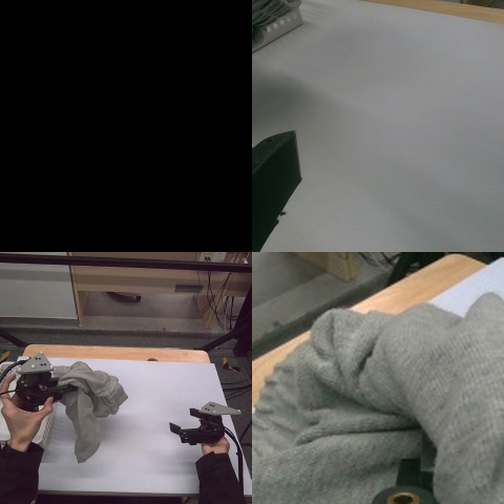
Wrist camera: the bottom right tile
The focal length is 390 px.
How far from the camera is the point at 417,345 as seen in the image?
96mm

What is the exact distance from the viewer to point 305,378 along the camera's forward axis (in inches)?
5.53

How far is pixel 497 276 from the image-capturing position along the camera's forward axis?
24.16 inches

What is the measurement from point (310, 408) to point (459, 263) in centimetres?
60.6

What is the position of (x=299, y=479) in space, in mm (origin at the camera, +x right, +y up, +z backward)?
(-21, -29, -113)

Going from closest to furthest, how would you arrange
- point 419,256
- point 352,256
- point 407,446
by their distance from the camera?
1. point 407,446
2. point 419,256
3. point 352,256

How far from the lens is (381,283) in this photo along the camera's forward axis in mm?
1839

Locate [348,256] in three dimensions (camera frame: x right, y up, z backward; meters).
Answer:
(-0.113, 0.521, -1.800)

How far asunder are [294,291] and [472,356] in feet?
6.173

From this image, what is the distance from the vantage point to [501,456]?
0.235 ft

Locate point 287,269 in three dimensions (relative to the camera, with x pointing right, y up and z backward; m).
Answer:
(-0.419, 0.515, -2.038)

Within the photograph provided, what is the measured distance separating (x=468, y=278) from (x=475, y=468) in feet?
1.932

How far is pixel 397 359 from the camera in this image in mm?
98

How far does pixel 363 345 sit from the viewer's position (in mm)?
121

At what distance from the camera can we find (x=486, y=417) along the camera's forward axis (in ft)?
0.235

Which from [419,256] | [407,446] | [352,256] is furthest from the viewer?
[352,256]

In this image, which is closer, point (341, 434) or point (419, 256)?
point (341, 434)

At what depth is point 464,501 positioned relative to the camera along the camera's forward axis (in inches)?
2.74

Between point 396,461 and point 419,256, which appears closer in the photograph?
point 396,461

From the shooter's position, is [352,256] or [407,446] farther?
[352,256]

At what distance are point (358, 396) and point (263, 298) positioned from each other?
184.6 centimetres

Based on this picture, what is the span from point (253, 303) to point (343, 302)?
0.392 metres
